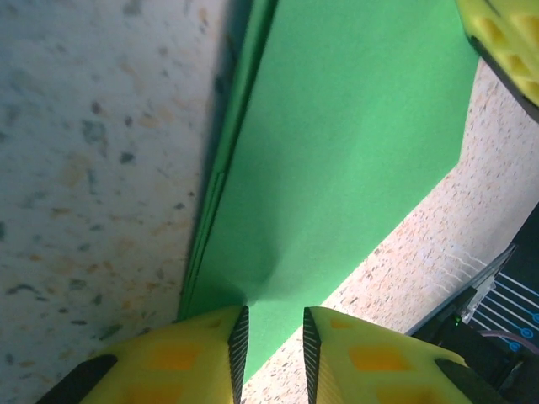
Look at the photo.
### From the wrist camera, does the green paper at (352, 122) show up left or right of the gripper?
I'd say right.

